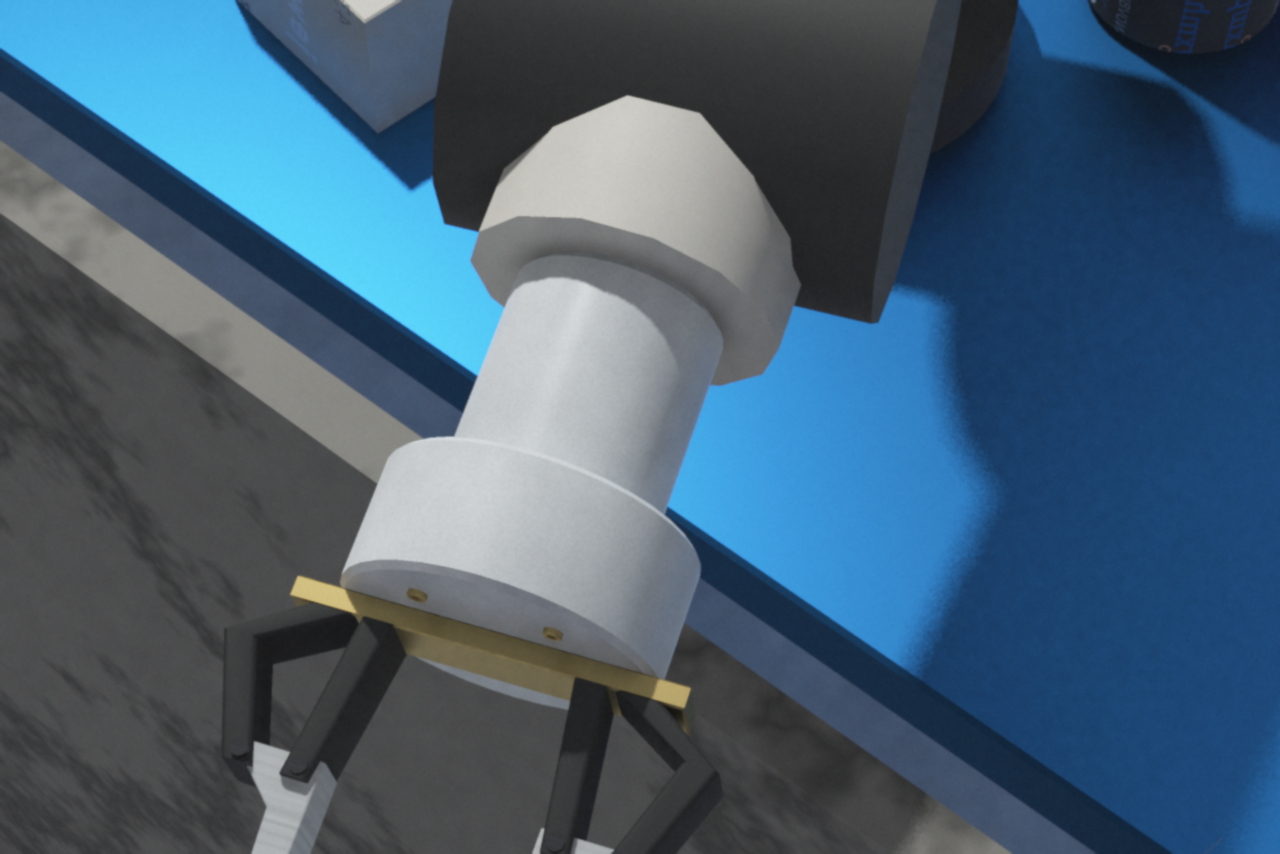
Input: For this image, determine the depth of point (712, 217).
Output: 25.5 inches
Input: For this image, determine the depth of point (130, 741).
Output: 45.6 inches
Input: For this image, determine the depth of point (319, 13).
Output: 38.4 inches
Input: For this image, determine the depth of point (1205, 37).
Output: 39.6 inches
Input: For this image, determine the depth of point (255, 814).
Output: 43.4 inches
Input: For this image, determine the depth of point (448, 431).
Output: 67.6 inches
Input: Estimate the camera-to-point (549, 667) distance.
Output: 24.7 inches
